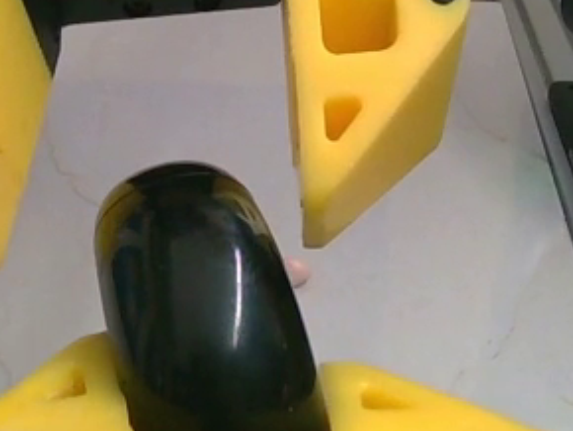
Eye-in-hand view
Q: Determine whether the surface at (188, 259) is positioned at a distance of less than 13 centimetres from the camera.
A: Yep.
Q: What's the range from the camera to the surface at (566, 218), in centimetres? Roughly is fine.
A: 43
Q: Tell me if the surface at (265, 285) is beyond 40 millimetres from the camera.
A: Yep.
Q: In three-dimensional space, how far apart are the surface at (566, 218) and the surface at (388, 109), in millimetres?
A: 346
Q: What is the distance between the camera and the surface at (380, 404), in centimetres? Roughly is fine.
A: 9
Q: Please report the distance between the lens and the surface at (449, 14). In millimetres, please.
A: 109
